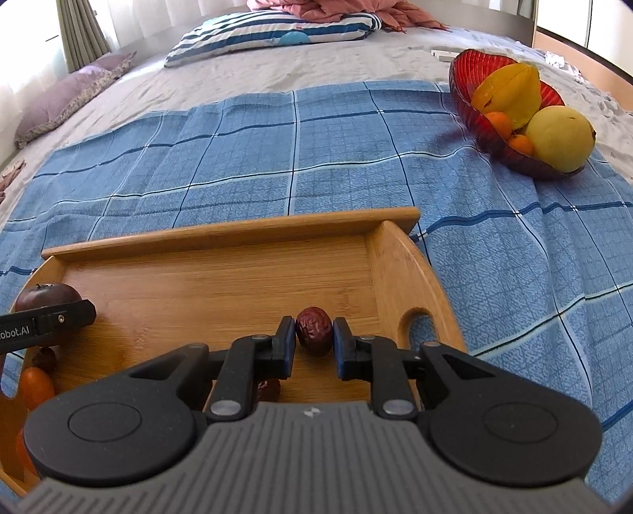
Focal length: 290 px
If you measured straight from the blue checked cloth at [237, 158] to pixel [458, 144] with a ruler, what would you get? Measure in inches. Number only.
10.0
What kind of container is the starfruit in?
bowl
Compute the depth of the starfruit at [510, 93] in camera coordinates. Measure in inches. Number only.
10.2
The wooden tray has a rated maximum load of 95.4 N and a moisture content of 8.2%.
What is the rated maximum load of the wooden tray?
The wooden tray's rated maximum load is 95.4 N.
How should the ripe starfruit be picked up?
Gently, without squeezing
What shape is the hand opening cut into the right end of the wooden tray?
curved
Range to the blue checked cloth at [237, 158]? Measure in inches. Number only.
12.3
